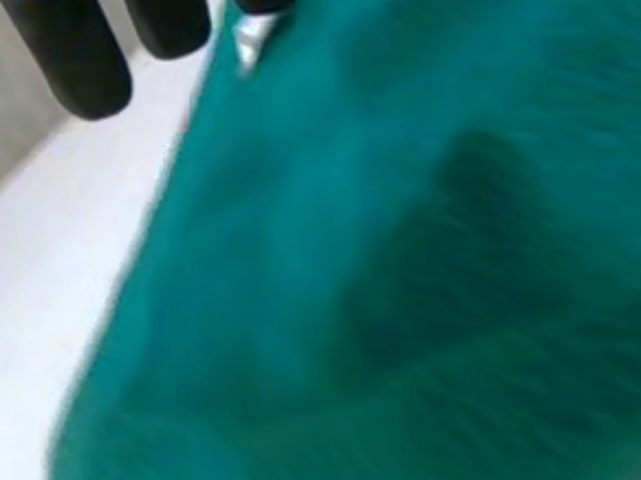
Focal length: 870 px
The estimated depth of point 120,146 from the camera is 473 mm.
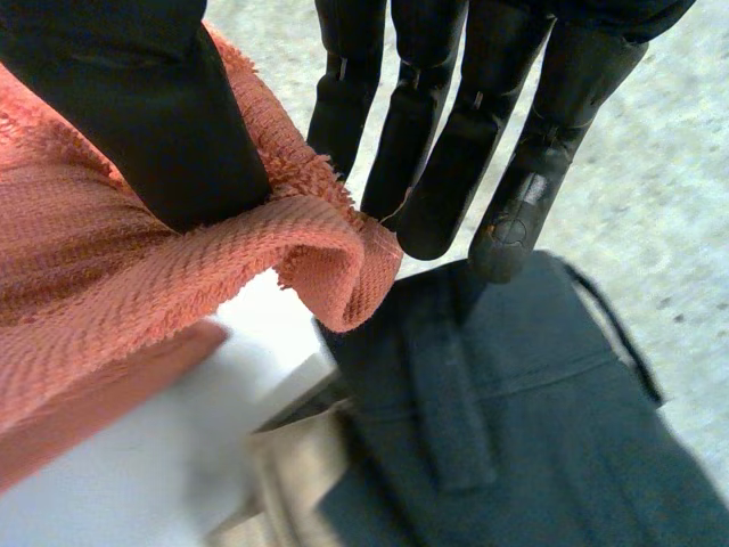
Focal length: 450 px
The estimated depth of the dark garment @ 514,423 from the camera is 111 mm.
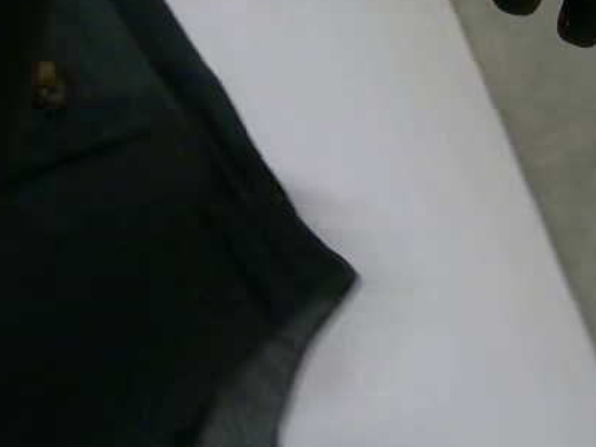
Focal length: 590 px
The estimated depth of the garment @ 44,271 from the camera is 203 mm.
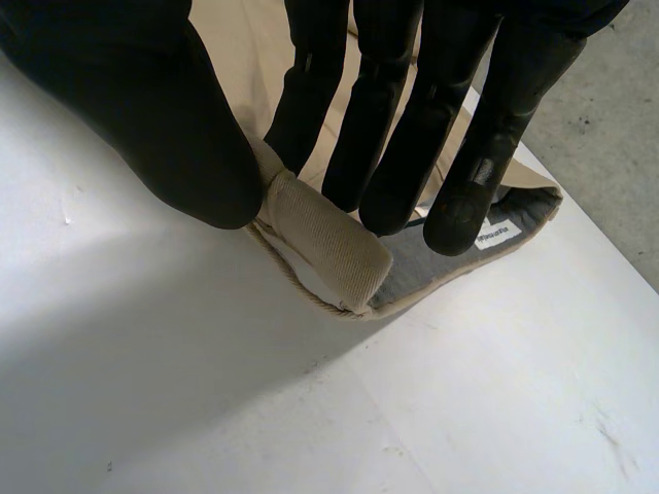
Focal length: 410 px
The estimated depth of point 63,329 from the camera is 134 mm.
